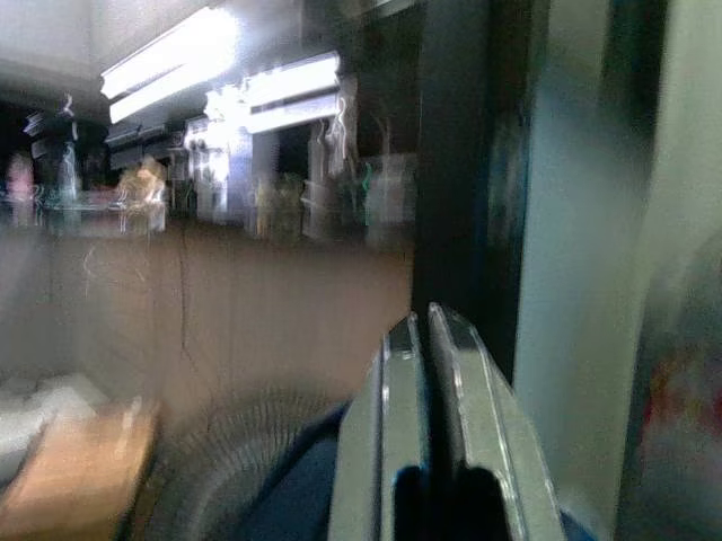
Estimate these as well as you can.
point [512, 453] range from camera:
67 millimetres
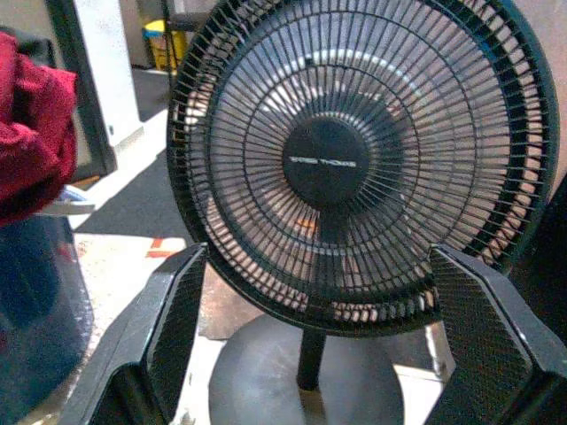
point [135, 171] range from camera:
1184 millimetres
